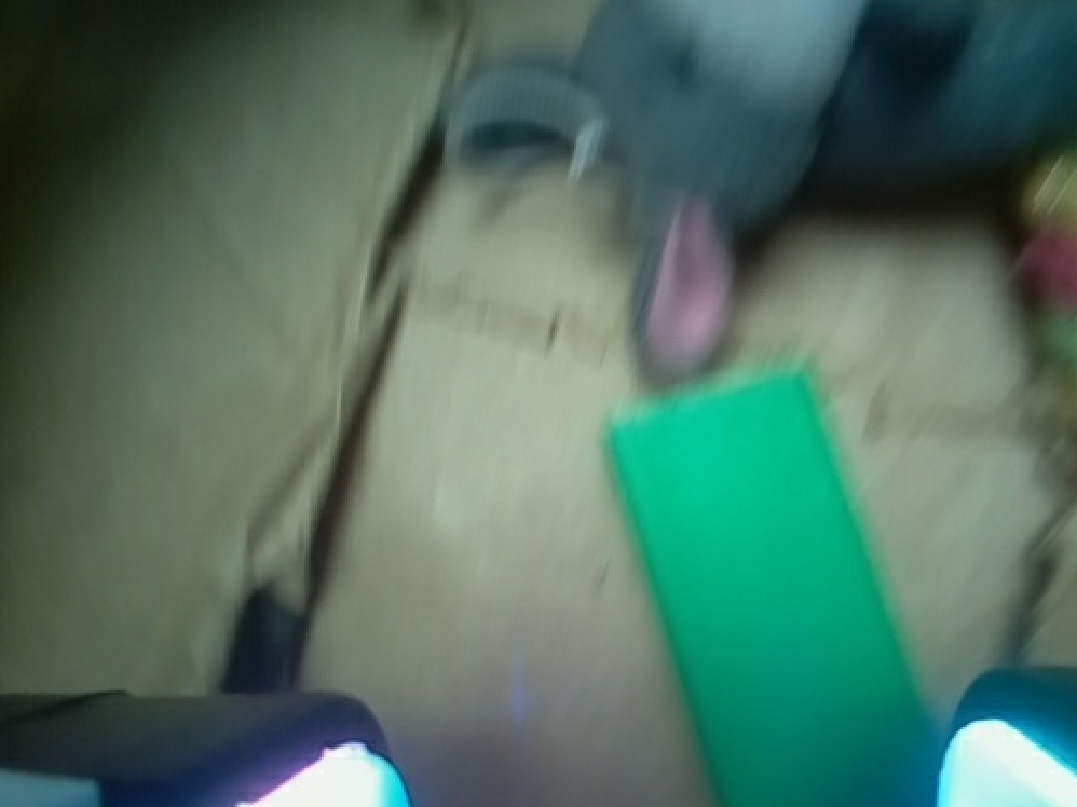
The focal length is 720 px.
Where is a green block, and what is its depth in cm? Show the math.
Position in the image: (786, 648)
Edge pixels: (671, 644), (877, 579)
Apparent size = sqrt((877 - 671)^2 + (644 - 579)^2) = 216 px
Physical size ≈ 2.8 cm
Distance = focal length * physical size / apparent size = 720 * 2.8 / 216 = 9.3 cm
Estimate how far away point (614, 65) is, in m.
0.09
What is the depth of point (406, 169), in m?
0.11
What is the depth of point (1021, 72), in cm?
7.8
